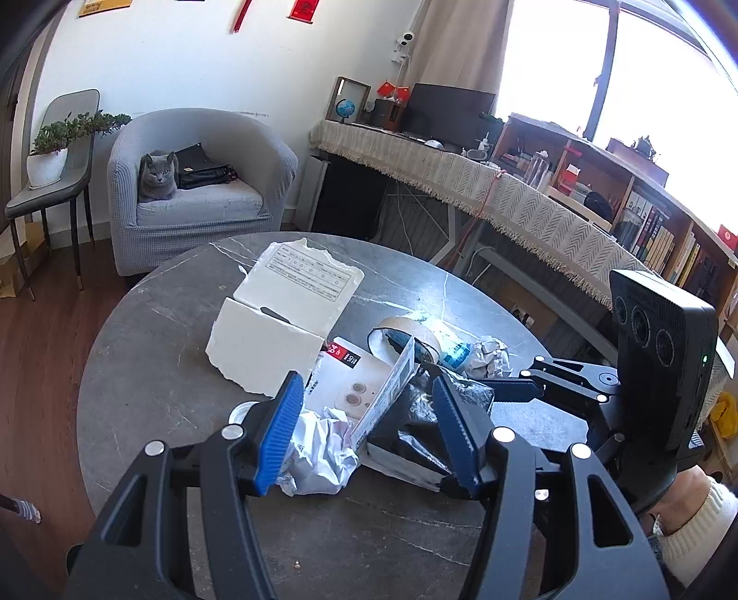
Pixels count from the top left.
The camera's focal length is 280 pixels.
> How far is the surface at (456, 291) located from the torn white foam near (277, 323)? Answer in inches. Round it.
11
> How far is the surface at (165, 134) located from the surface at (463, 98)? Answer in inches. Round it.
58
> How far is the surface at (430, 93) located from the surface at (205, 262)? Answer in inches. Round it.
66
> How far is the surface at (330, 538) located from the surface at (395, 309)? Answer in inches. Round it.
9
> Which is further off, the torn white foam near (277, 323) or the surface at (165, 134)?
surface at (165, 134)
